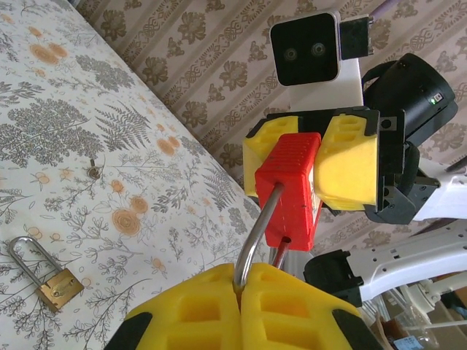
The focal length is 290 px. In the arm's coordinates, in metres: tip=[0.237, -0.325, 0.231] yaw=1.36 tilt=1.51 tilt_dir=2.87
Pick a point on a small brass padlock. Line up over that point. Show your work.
Small brass padlock: pixel (62, 287)
Spot straight below the gripper: below the image
Gap right in the image ≈ -0.020 m
Gap up in the image ≈ 0.099 m
Image right, in the arm's axes = (cos(yaw), sin(yaw)) = (cos(1.36), sin(1.36)) = (0.209, 0.978)
Image up, in the arm's axes = (-sin(yaw), cos(yaw)) = (-0.978, 0.209)
Move = gap right * image right + gap up * image up = -0.020 * (0.209, 0.978) + 0.099 * (-0.978, 0.209) = (-0.101, 0.001) m
Goal = tip + move = (0.237, -0.325) + (-0.101, 0.001) = (0.136, -0.324) m
Length of the move = sqrt((-0.101)^2 + 0.001^2) = 0.101 m
Lined up already (within 0.02 m)? 0.101 >= 0.02, so no
